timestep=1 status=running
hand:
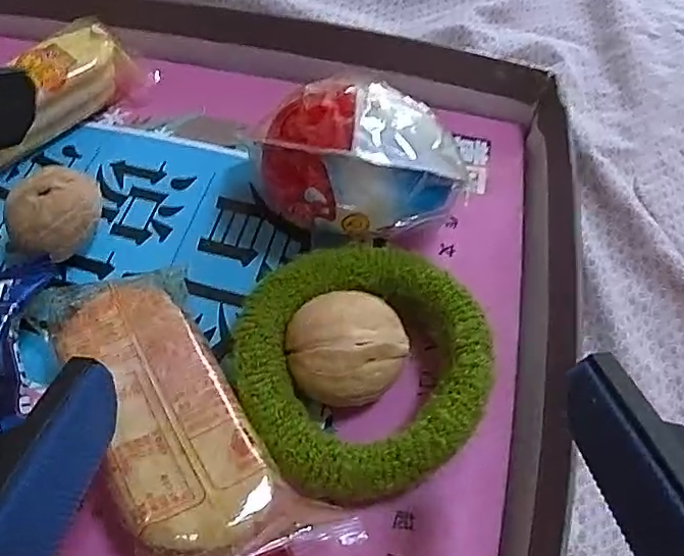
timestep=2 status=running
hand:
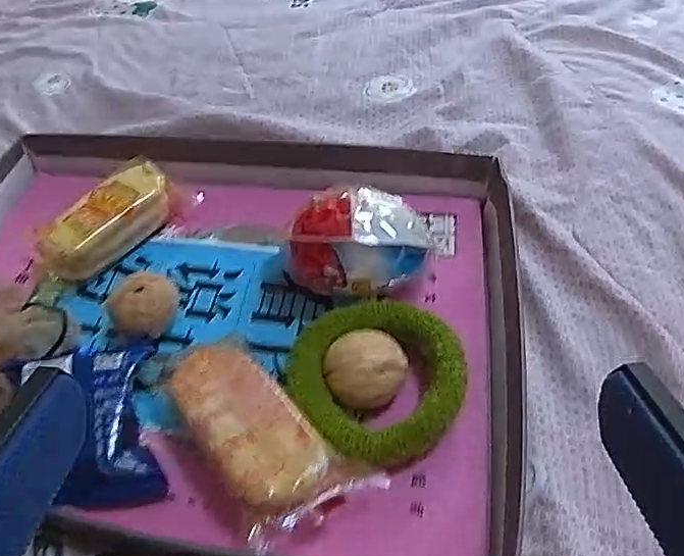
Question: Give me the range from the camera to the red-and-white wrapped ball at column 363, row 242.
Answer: The depth is 27.4 cm.

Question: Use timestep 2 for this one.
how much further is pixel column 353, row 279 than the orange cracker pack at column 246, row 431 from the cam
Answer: 5.6 cm, approximately.

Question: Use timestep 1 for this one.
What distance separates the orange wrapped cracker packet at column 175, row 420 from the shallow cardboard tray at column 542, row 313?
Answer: Estimated: 11.8 cm.

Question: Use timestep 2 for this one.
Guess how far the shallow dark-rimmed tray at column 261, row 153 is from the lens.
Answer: Around 35.9 cm.

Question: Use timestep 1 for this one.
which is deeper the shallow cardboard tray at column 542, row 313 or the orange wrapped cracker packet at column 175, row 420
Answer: The shallow cardboard tray, I'd say.

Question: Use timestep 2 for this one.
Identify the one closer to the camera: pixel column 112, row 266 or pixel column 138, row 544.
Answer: It's pixel column 138, row 544.

